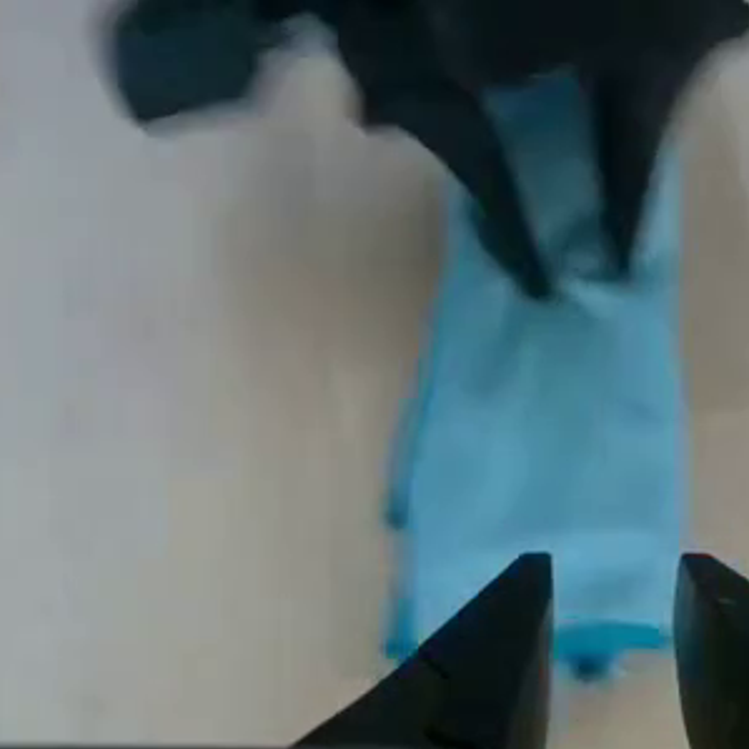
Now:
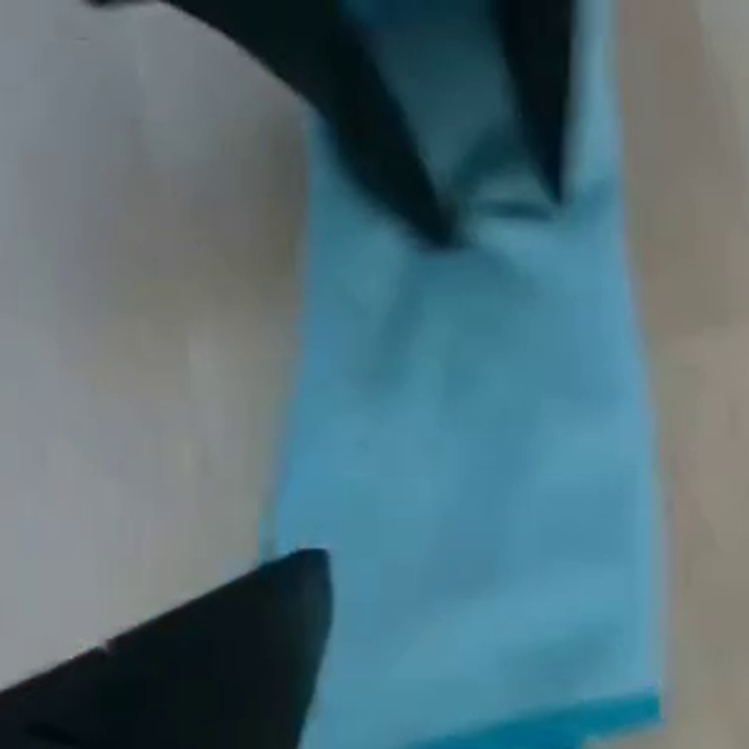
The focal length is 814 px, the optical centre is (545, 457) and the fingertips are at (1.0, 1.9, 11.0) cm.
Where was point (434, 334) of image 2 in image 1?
[529, 357]
